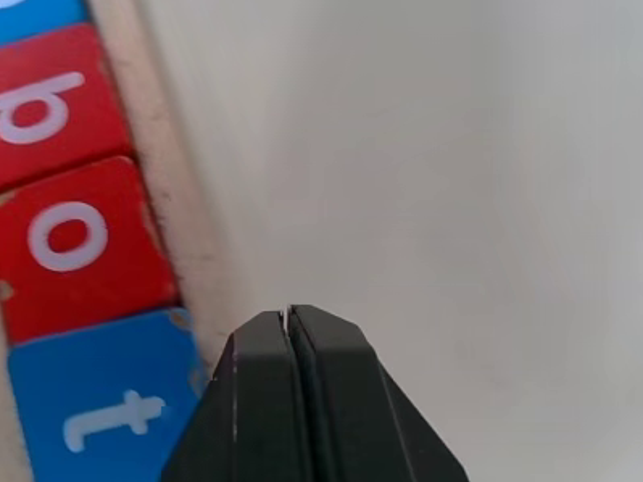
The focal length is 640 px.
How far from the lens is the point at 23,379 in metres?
0.102

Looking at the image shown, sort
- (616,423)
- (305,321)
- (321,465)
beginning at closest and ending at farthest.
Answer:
(321,465) < (305,321) < (616,423)

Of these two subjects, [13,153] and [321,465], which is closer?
[321,465]

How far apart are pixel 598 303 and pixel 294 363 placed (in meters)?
0.084

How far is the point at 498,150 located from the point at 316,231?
0.153 feet

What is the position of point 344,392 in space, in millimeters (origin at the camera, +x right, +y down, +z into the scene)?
(2, 17, 70)

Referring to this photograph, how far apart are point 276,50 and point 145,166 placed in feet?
0.144

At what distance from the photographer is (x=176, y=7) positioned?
0.146 metres

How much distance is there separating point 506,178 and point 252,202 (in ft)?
0.187

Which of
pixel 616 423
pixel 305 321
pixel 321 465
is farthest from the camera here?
pixel 616 423

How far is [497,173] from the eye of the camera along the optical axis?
146 mm

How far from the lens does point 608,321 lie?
0.134 m

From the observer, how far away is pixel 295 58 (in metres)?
0.149

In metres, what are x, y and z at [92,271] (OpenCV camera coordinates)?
(-0.041, 0.005, 0.111)

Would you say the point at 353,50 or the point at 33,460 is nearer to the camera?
the point at 33,460

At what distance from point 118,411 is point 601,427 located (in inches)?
3.61

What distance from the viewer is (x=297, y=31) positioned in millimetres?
152

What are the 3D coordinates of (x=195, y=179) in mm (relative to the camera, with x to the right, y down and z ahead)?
(-26, -13, 131)

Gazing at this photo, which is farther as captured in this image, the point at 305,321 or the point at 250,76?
the point at 250,76

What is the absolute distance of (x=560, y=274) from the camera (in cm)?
13.8

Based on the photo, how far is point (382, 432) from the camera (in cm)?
6.6

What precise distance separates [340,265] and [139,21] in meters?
0.071

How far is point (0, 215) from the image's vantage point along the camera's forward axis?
114 millimetres
